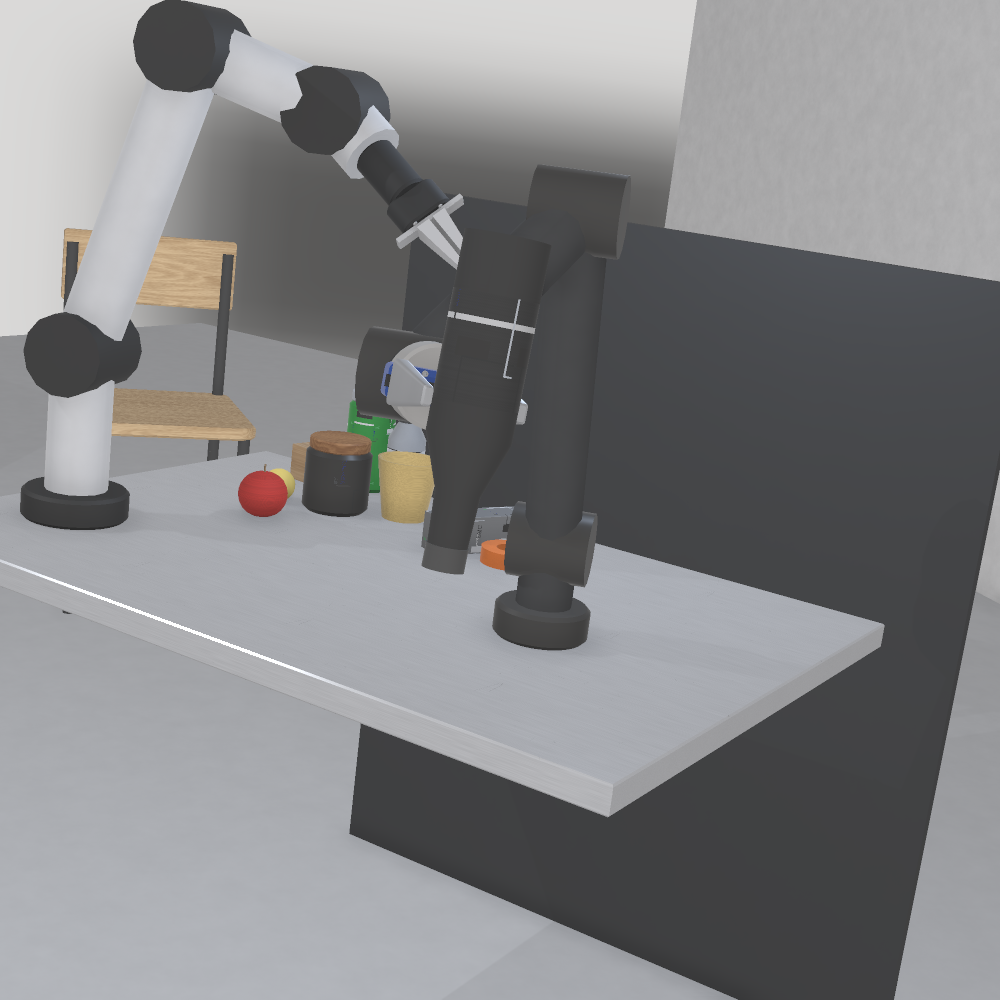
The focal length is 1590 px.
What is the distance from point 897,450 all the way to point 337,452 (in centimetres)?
75.8

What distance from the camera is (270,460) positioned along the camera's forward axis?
2.28 m

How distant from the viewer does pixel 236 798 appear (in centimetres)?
286.8

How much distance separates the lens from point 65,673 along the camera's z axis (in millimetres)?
3349

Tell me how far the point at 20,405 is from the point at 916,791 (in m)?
4.35

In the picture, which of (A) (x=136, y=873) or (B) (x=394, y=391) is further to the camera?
(A) (x=136, y=873)

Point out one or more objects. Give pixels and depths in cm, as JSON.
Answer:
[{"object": "jar", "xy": [337, 474], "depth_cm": 200.7}]

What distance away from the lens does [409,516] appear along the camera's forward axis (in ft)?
6.67

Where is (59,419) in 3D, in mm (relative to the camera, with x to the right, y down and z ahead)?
(-506, -93, 1826)

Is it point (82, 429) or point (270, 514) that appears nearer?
point (82, 429)

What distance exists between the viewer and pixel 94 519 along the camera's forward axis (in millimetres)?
1836

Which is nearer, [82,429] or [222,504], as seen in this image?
[82,429]

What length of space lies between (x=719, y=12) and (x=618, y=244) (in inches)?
214.54

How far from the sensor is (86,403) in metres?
1.82

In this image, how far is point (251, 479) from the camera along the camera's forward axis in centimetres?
196.1

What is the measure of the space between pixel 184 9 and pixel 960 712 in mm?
2742

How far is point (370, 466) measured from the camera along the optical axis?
2.04 metres

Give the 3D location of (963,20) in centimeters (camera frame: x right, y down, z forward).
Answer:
(145.9, -151.0, 500.2)
